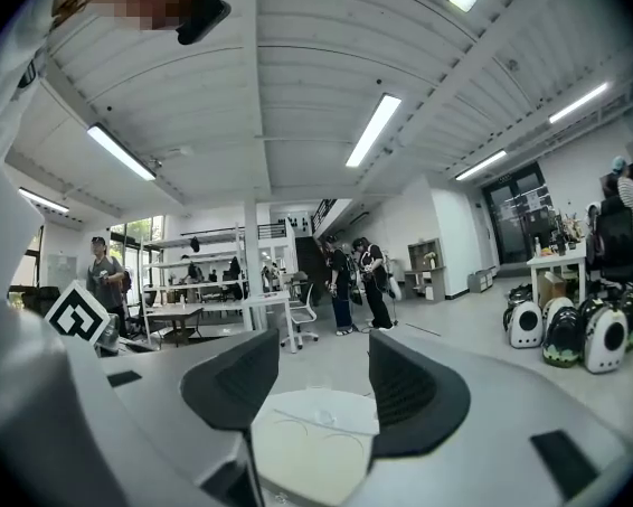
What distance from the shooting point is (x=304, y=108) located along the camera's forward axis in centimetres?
158.8

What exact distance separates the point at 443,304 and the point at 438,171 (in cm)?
298.8

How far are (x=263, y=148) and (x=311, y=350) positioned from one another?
8.837ft

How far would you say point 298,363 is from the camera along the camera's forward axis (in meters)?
1.724

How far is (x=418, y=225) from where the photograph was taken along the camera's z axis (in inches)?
135.93

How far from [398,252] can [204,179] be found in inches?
182.78

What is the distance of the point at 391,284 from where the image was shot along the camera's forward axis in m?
2.468

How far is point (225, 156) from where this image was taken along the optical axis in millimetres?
2148

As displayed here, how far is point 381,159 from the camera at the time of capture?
8.317 feet

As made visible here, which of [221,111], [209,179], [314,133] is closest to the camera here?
[221,111]

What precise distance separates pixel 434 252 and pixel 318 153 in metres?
2.942

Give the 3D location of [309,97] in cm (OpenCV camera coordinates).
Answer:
(-9.1, -171.0, 145.5)

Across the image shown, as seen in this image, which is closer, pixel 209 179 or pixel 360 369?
pixel 360 369

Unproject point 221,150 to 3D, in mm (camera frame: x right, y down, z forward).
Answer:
(-1366, -1467, 2018)

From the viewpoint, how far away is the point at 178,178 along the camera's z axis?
233.6 centimetres

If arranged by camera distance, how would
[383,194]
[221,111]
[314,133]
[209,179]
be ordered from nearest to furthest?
[221,111]
[314,133]
[209,179]
[383,194]

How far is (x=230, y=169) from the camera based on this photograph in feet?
8.218

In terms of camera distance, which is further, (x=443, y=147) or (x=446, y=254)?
(x=446, y=254)

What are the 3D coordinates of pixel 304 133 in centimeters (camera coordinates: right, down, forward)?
(-16.8, -162.9, 200.4)

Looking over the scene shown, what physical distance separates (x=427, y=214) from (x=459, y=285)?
5.429 ft

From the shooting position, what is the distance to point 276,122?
174.8 centimetres

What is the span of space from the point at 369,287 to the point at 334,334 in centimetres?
88.7
